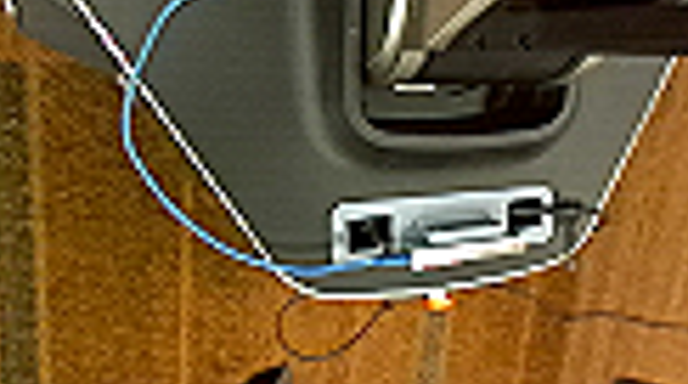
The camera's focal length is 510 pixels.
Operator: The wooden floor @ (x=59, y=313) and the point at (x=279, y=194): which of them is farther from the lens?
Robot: the wooden floor @ (x=59, y=313)
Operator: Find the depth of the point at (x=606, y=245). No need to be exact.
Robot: 99 centimetres
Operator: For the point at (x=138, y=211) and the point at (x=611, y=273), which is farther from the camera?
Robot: the point at (x=611, y=273)
